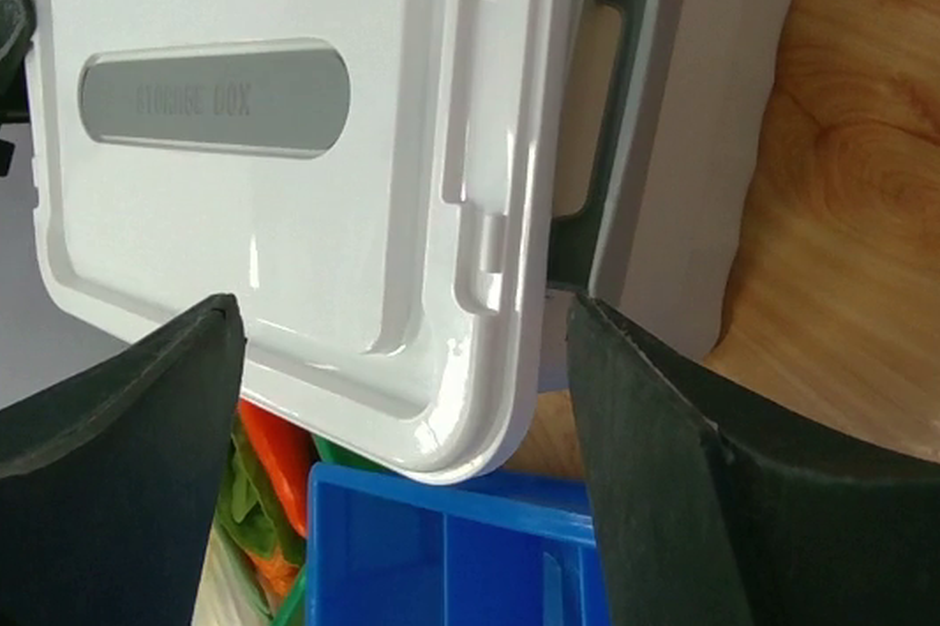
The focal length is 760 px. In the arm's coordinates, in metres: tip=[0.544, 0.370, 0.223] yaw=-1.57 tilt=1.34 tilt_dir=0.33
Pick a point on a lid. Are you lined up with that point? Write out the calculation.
Lid: pixel (263, 103)
Going straight down, the gripper lands at: (857, 369)
Offset right in the image ~ -0.097 m
Offset up in the image ~ 0.088 m
Image right, in the arm's axes = (cos(yaw), sin(yaw)) = (cos(-1.57), sin(-1.57)) = (0.001, -1.000)
Image up, in the arm's axes = (-sin(yaw), cos(yaw)) = (1.000, 0.001)
Move = offset right * image right + offset up * image up = -0.097 * (0.001, -1.000) + 0.088 * (1.000, 0.001) = (0.088, 0.097) m
New position = tip + move = (0.544, 0.370) + (0.088, 0.097) = (0.632, 0.467) m
Length of the move = sqrt(0.088**2 + 0.097**2) = 0.131 m
Lined up (within 0.02 m)? 0.131 >= 0.02, so no
